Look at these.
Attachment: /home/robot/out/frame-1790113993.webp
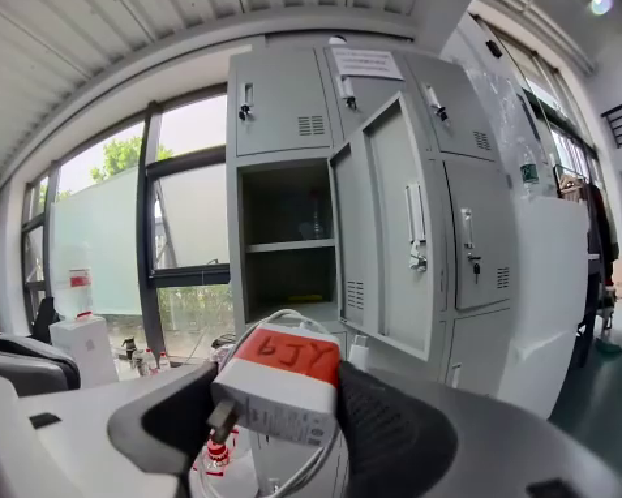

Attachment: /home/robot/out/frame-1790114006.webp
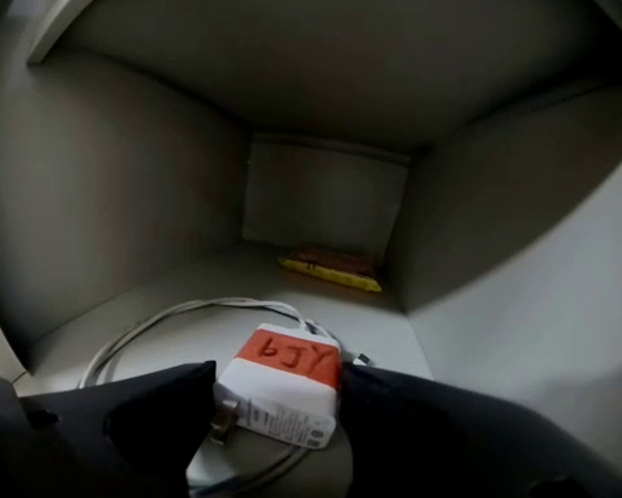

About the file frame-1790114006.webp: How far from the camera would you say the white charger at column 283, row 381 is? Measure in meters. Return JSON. {"value_m": 0.073}
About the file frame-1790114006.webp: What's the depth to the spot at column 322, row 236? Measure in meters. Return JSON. {"value_m": 0.377}
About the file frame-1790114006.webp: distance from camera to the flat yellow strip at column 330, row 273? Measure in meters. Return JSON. {"value_m": 0.258}
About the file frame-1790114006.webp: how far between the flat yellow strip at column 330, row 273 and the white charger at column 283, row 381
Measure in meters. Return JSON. {"value_m": 0.191}
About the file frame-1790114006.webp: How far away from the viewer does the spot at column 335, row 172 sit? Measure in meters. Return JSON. {"value_m": 0.345}
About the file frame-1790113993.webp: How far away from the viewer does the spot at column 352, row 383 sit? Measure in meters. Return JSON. {"value_m": 0.072}
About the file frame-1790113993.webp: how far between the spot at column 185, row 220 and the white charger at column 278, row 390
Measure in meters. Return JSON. {"value_m": 1.519}
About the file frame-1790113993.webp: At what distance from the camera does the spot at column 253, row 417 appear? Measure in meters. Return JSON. {"value_m": 0.064}
